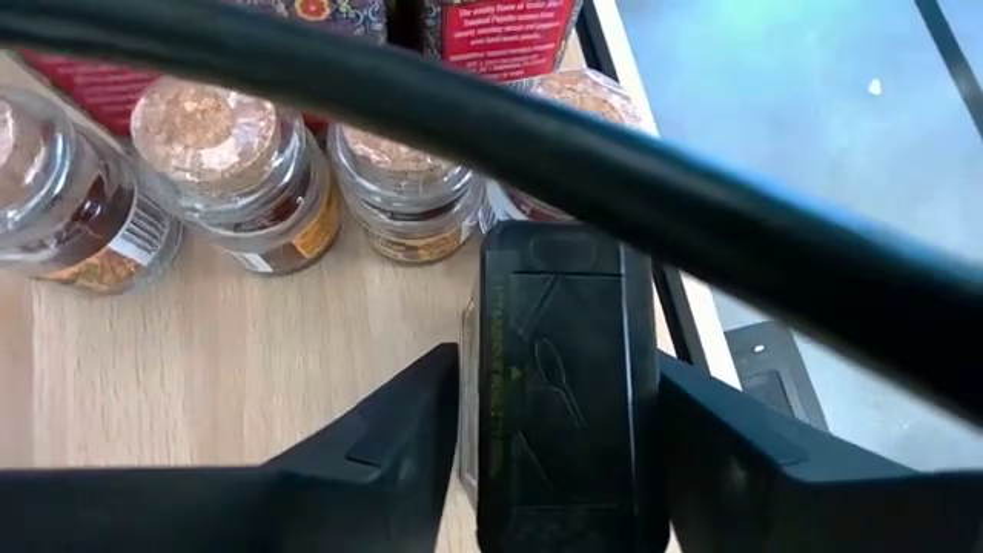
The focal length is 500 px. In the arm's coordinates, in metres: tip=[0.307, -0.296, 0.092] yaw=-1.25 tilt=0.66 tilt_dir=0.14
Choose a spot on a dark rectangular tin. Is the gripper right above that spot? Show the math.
Dark rectangular tin: at (567, 309)
Where the gripper would land: (548, 362)
Error right in the image ≈ -0.004 m
Error up in the image ≈ 0.004 m
Image right, in the arm's axes = (cos(yaw), sin(yaw)) = (cos(-1.25), sin(-1.25)) = (0.315, -0.949)
Image up, in the arm's axes = (-sin(yaw), cos(yaw)) = (0.949, 0.315)
Move = error right × image right + error up × image up = -0.004 × (0.315, -0.949) + 0.004 × (0.949, 0.315) = (0.003, 0.005) m
Target = tip + move = (0.307, -0.296) + (0.003, 0.005) = (0.310, -0.291) m
Length of the move = √(0.003² + 0.005²) = 0.006 m
Lined up (within 0.02 m)? 0.006 < 0.02, so yes
